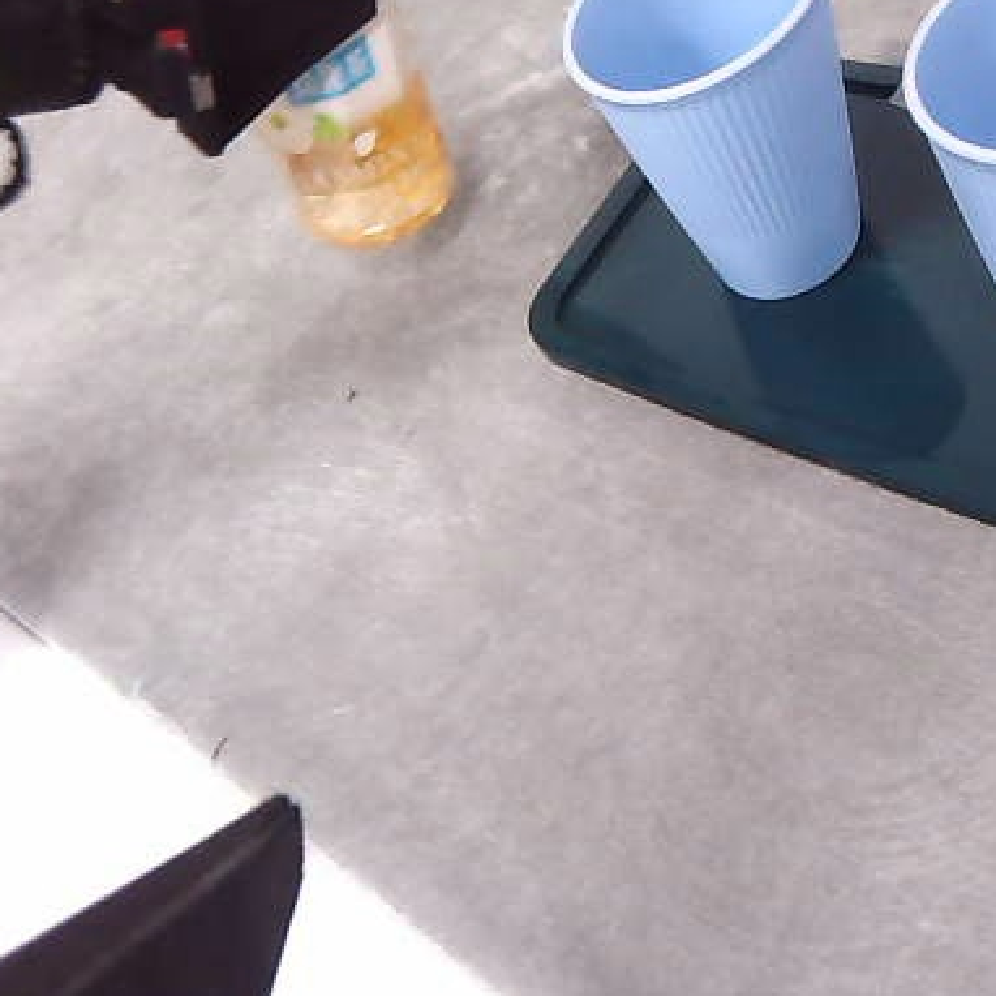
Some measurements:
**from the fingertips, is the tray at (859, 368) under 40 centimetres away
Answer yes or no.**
Yes

